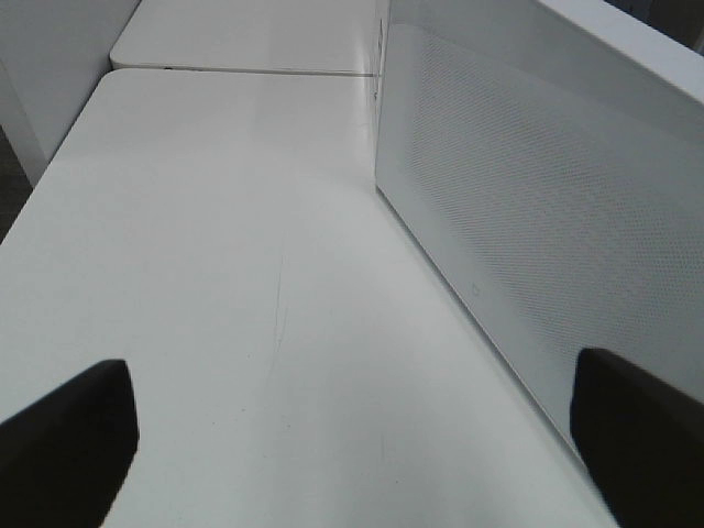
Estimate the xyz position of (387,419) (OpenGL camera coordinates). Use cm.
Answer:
(2.7, -12.6, -38.3)

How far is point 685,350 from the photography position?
0.849ft

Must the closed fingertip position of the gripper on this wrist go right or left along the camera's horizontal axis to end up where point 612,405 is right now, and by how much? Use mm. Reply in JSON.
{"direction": "right", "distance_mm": 50}

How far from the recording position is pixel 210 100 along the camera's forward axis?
2.118ft

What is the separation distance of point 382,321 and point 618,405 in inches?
13.34

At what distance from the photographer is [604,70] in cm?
25.4

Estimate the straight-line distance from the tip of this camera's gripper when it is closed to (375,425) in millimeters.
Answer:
278

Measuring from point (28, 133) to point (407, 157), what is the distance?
0.37 meters

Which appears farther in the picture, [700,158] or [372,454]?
[372,454]

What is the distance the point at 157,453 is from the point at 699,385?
319 millimetres

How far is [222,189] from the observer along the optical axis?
1.775ft

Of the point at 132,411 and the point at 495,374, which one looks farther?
the point at 495,374

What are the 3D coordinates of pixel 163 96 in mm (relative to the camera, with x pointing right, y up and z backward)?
(-222, 171, -649)

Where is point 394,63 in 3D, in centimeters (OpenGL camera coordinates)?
(3.6, 14.2, -43.7)

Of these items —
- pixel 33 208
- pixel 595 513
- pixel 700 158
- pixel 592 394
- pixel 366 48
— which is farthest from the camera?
pixel 366 48

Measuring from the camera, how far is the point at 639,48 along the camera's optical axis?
9.61 inches

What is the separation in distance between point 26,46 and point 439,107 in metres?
0.40

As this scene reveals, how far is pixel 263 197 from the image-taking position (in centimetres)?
53.5

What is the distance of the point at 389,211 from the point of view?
20.68 inches

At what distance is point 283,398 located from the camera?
1.286ft

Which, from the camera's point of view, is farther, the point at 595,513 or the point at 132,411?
the point at 595,513

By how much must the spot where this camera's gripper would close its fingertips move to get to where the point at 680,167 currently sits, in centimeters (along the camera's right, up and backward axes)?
(14.1, 6.2, -11.3)

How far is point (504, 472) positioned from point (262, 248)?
266 mm

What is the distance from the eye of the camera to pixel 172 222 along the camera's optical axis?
50.8 cm

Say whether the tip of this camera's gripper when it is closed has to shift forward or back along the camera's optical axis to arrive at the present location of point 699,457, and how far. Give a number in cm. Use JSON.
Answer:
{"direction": "back", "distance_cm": 3.9}

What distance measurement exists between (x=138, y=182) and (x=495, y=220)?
360 mm

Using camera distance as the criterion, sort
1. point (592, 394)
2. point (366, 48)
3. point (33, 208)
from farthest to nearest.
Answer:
point (366, 48), point (33, 208), point (592, 394)
